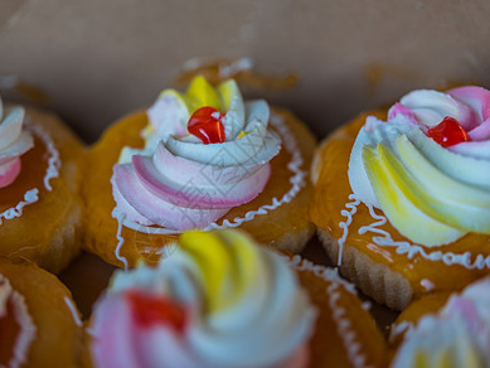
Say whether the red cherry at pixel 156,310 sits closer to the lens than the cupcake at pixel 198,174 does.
yes
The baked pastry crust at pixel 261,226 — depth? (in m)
That's 0.295 m.
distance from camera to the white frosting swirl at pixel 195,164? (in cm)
Roughly 28.7 cm.
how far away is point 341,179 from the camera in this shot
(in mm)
Its depth is about 299 mm.
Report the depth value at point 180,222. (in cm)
Close to 29.1 cm.
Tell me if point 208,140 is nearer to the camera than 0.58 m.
yes
